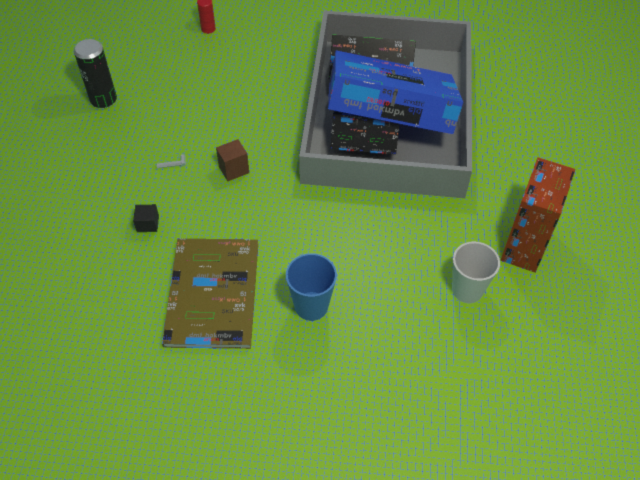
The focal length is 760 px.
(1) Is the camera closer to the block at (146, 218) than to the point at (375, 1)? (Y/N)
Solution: Y
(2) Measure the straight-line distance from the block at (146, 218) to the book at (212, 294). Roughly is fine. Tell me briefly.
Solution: Estimated: 0.2 m.
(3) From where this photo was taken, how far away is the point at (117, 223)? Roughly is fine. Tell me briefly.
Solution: About 1.3 m.
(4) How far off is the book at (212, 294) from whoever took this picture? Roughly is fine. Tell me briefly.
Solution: Maybe 1.2 m.
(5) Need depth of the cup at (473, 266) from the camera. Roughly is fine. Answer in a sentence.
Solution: The cup at (473, 266) sits about 1.3 m away.
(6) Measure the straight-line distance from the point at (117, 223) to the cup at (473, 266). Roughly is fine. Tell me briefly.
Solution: 0.6 m
